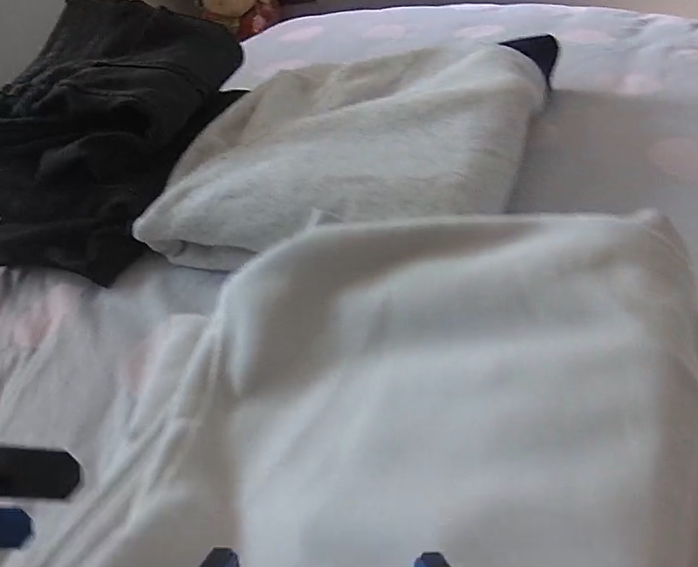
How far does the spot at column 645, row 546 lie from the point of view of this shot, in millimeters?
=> about 203 mm
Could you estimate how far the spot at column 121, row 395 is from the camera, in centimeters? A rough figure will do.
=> about 40 cm
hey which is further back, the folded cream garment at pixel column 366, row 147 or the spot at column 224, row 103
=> the spot at column 224, row 103
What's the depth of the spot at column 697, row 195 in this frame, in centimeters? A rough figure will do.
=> about 46 cm
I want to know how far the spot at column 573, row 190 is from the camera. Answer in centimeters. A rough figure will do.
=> about 48 cm
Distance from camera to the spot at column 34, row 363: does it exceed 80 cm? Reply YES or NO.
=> NO
